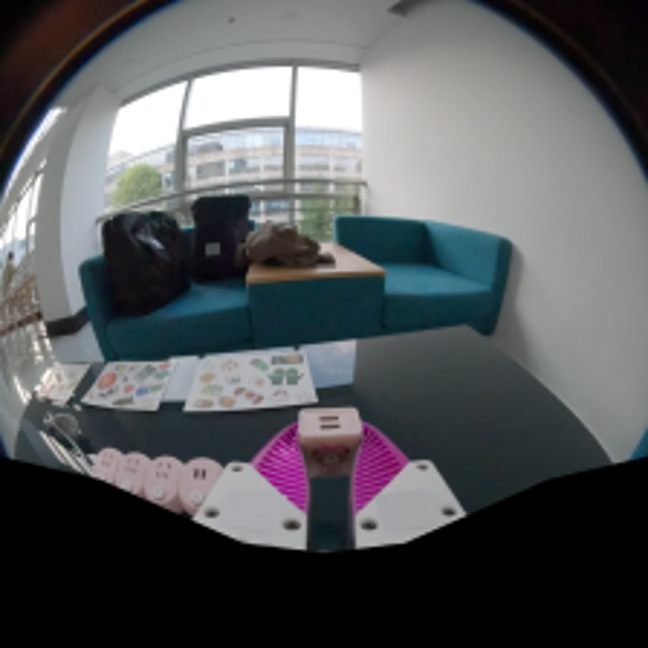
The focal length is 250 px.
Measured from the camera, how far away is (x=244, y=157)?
2.381 m

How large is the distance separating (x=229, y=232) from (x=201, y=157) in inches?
86.76

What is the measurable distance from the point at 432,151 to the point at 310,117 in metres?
1.819

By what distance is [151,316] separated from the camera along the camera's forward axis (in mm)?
734

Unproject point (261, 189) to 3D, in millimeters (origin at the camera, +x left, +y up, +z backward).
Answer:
(700, 1493, -2487)

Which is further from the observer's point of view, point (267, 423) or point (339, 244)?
point (339, 244)

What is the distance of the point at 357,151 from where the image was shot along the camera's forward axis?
2515mm

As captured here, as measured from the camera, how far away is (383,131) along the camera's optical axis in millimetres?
1860

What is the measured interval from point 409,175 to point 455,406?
1903mm

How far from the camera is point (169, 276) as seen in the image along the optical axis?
0.844 m

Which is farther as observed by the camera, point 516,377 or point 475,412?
point 516,377

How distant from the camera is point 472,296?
0.956m

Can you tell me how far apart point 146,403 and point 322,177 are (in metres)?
2.782

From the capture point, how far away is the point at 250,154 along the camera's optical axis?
2378 millimetres

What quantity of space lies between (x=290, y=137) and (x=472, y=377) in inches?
119.75

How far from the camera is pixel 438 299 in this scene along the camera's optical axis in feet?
2.999

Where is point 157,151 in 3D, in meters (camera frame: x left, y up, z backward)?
(2.076, 2.130, -2.013)

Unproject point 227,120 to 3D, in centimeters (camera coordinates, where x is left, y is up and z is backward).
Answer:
(116.3, 242.5, -208.0)

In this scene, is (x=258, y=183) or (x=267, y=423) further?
(x=258, y=183)

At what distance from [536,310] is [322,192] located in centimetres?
248.0

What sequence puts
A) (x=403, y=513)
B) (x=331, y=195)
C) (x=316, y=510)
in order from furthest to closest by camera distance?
1. (x=331, y=195)
2. (x=316, y=510)
3. (x=403, y=513)

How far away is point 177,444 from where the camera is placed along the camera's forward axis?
0.886 ft

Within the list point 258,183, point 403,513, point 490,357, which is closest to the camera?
point 403,513
